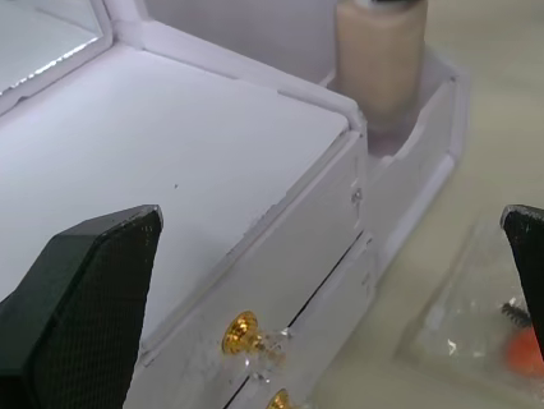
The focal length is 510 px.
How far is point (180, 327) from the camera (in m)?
0.131
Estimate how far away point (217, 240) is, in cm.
14.2
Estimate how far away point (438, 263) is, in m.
0.269
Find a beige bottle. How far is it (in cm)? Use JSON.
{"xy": [385, 55], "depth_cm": 23.9}
